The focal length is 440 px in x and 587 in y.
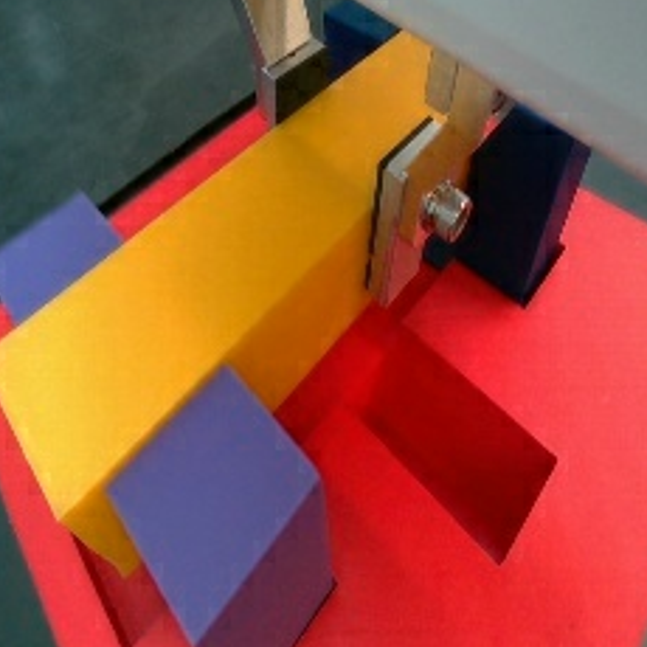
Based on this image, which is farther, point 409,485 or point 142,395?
point 409,485

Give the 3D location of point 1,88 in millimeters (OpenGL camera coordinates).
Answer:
(-202, 111, -267)

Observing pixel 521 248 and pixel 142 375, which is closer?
pixel 142 375

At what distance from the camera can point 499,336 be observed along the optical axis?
6.37 inches

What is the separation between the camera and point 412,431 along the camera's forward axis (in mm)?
191

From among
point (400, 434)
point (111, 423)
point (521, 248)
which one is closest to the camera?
point (111, 423)

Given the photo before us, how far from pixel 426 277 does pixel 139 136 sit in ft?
0.743

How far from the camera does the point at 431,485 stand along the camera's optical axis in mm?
185

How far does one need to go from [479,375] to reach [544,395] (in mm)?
21

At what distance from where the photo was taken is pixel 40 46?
10.94 inches

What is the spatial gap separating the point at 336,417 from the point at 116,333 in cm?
7.7

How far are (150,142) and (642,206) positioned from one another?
1.054 feet

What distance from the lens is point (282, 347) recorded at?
11.3 cm

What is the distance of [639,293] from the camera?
0.166 m

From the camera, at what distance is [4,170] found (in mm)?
267

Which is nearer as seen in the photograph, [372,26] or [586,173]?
[372,26]

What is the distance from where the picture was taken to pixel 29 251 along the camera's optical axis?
0.383 ft

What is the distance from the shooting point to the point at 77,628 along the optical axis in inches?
4.85

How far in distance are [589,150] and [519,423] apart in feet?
0.244

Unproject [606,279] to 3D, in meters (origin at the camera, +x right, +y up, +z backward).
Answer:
(0.109, 0.013, -0.170)

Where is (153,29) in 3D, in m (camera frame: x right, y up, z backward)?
(-0.123, 0.160, -0.313)

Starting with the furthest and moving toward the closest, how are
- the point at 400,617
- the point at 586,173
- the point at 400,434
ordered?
1. the point at 586,173
2. the point at 400,434
3. the point at 400,617

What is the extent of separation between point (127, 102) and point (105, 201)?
2.15 inches
